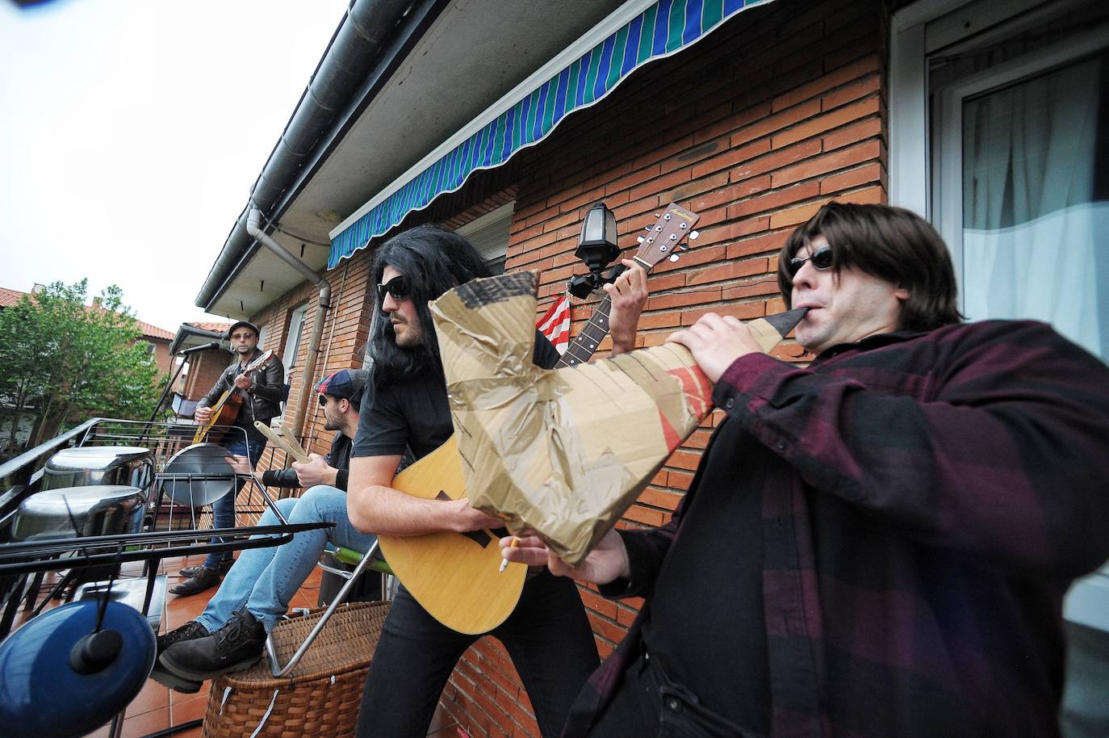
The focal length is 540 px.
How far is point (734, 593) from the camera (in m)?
0.669
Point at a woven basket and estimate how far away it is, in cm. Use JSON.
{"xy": [306, 685], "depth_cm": 129.6}
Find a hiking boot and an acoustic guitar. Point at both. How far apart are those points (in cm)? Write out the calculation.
Hiking boot: pixel (217, 649), depth ≈ 121.9 cm
Acoustic guitar: pixel (438, 476), depth ≈ 116.1 cm
Difference in the image plane ≈ 65.1 cm
Depth difference = 121.9 - 116.1 = 5.8 cm
Distance = √(difference in the image plane² + depth difference²) = √(65.1² + 5.8²) = 65.4 cm
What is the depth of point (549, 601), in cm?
110.6
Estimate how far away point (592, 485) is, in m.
0.585
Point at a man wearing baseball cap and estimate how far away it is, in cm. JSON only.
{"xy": [273, 565], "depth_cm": 134.9}
